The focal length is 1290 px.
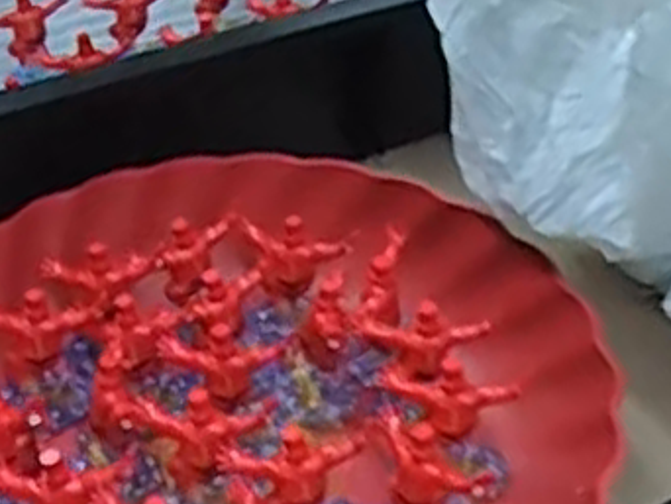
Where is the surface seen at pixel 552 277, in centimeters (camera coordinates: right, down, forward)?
(7.8, 0.9, 48.1)

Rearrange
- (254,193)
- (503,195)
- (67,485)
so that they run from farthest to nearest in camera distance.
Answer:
(254,193) > (503,195) > (67,485)

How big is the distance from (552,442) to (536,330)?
0.044 m

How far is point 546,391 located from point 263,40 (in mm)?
177

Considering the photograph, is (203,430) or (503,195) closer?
(203,430)

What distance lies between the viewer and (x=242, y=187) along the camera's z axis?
53.3 centimetres

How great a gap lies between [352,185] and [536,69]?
0.281ft

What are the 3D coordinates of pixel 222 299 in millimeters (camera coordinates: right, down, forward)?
(-41, 17, 471)

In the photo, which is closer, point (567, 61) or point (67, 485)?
point (67, 485)

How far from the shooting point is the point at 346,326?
18.37 inches

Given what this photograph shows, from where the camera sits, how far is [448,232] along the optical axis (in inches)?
20.13

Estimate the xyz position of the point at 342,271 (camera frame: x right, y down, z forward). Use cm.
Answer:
(0.2, 0.7, 49.2)

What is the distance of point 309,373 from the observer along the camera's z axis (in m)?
0.485

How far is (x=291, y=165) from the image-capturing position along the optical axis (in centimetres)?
52.7

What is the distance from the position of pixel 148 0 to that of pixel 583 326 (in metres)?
0.300

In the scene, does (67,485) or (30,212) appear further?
(30,212)

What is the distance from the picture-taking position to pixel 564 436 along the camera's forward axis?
0.451 m

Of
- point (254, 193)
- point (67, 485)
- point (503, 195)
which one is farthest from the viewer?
point (254, 193)

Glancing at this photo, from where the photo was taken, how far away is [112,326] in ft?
1.506

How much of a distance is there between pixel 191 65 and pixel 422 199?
0.106 m

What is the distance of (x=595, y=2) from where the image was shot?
490 mm

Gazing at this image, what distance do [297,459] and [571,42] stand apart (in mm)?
192

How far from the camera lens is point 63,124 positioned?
493 mm
